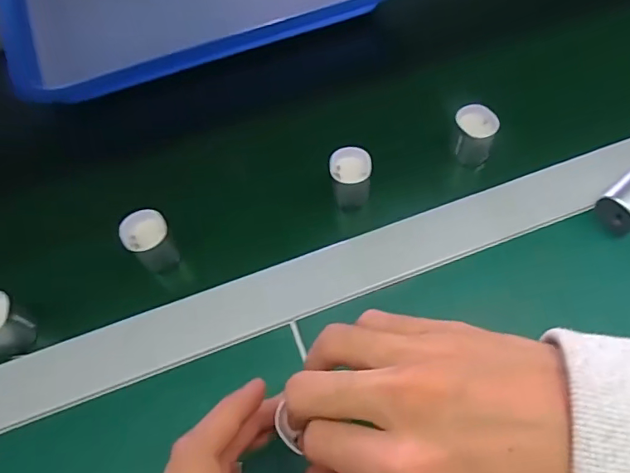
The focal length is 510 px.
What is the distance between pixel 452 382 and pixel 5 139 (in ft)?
4.832

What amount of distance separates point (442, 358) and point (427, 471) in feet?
0.122

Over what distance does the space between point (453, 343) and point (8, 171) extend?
1.459 meters

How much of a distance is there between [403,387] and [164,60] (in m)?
0.361

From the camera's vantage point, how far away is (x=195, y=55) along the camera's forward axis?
17.24 inches

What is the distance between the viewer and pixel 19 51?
420mm

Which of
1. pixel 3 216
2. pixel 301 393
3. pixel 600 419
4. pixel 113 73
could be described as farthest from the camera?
pixel 3 216

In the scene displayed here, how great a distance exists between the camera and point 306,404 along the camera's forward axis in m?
0.191

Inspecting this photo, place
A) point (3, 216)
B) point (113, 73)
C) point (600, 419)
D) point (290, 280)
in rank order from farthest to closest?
point (3, 216) → point (113, 73) → point (290, 280) → point (600, 419)

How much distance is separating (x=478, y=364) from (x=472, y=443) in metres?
0.026

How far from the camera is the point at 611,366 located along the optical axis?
0.528ft

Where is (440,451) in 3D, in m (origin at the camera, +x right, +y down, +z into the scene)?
(0.040, 0.069, 0.159)

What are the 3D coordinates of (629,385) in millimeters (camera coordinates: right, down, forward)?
(101, 48, 156)

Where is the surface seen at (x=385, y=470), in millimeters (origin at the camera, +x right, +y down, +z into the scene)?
(23, 75, 162)

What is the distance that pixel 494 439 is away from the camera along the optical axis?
0.160m

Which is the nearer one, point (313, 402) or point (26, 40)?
point (313, 402)

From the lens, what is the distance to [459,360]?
0.173 metres

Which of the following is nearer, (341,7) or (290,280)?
(290,280)

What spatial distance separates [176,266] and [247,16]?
13.74 inches

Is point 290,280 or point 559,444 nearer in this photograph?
point 559,444

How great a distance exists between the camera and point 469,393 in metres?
0.166

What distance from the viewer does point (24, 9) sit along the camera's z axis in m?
0.441

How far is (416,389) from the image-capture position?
169 millimetres
